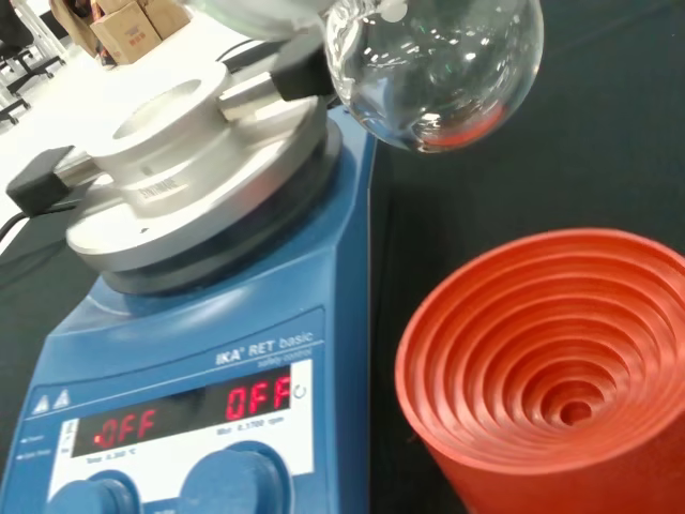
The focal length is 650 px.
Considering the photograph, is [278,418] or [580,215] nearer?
[278,418]

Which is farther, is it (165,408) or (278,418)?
(165,408)

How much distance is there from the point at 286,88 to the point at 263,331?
0.342ft

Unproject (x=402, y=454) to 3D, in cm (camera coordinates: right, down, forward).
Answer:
(2.2, 7.4, 24.8)

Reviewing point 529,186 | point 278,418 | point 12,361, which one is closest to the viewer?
point 278,418

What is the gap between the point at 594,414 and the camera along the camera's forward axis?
0.217 meters

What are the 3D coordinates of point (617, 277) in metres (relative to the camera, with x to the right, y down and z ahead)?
(0.088, 0.007, 0.215)

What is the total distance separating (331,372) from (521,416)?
2.59 inches

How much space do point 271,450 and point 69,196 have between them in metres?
0.206

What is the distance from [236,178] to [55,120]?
5571 mm

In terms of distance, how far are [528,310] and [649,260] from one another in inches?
1.66

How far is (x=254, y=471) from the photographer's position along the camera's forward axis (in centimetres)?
20.4

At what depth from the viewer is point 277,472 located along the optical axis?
0.212 metres

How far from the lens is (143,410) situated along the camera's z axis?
0.845 feet

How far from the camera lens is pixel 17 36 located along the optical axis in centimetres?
682.8

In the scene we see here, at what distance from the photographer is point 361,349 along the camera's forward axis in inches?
9.90

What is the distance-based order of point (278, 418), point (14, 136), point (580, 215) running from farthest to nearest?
1. point (14, 136)
2. point (580, 215)
3. point (278, 418)

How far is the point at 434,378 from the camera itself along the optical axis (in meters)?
0.218

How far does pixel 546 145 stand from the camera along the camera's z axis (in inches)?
14.25

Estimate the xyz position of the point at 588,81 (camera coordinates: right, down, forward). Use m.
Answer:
(0.144, -0.105, 0.391)

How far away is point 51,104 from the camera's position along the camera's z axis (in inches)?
228.94

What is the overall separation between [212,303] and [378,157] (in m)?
0.122

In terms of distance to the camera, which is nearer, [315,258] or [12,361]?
[315,258]
